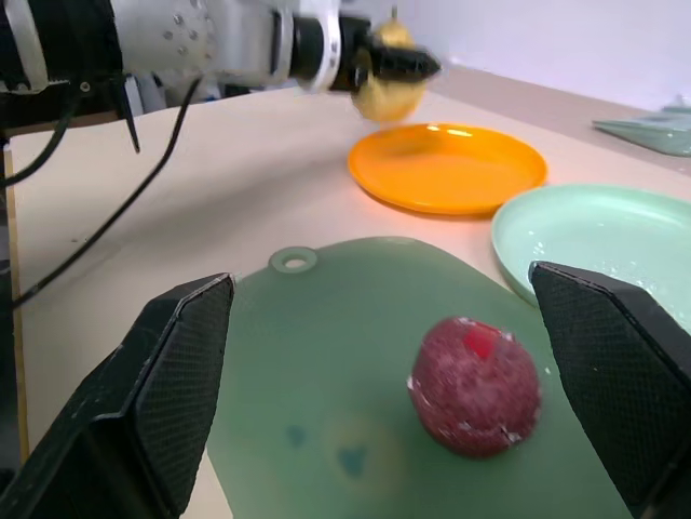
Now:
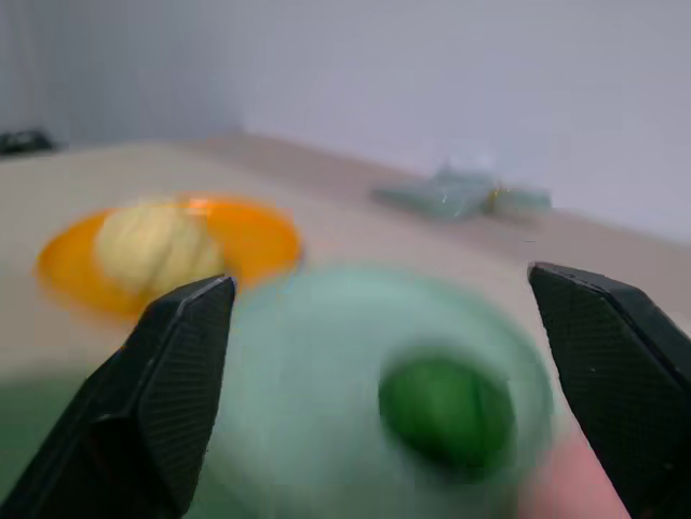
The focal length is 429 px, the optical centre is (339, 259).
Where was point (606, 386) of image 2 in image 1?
on the gripper
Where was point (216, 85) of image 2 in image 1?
[425, 18]
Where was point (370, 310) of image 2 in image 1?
[614, 228]
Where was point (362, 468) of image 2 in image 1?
hidden
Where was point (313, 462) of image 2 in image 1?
hidden
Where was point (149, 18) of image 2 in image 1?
out of view
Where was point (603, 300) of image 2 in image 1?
on the gripper
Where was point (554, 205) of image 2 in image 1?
out of view
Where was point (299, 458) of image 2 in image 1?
hidden
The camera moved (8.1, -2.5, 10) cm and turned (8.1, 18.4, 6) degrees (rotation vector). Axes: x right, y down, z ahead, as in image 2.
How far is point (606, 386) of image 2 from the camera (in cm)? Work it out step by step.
Same point in image 1: it moves with the camera, so can't triangulate
Depth: about 7.3 cm
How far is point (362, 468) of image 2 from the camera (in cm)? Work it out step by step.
Same point in image 1: hidden, so can't triangulate
Depth: about 18.6 cm
